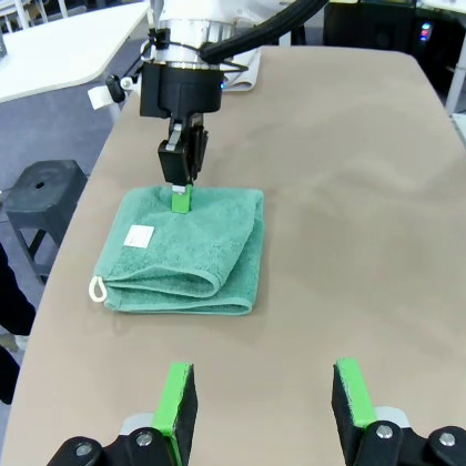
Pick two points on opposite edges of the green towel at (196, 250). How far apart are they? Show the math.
Physical size ~ 19.1 cm
Edge pixels: (103, 248), (260, 252)
Size in pixels = sqrt((260 - 103)**2 + (252 - 248)**2) = 157 px
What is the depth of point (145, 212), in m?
0.49
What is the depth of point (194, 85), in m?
0.40
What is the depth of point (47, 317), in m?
0.43
